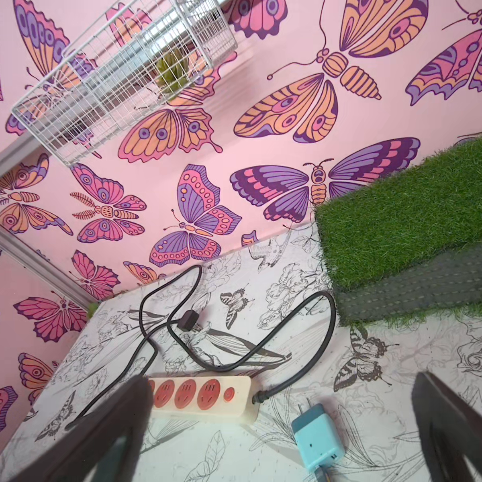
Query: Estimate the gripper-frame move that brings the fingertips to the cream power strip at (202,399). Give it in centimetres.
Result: The fingertips will meet the cream power strip at (202,399) after a gripper-frame move of 11.0 centimetres to the left, 26.5 centimetres down and 17.6 centimetres forward.
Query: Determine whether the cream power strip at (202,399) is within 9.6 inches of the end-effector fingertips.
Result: no
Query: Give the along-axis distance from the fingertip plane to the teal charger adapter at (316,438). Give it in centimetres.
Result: Roughly 10.0 centimetres.
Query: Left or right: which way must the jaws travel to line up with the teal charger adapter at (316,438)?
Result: I'm going with right.
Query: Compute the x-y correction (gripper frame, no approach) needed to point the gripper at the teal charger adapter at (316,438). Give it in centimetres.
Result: It's 3.6 centimetres to the right and 21.0 centimetres down.
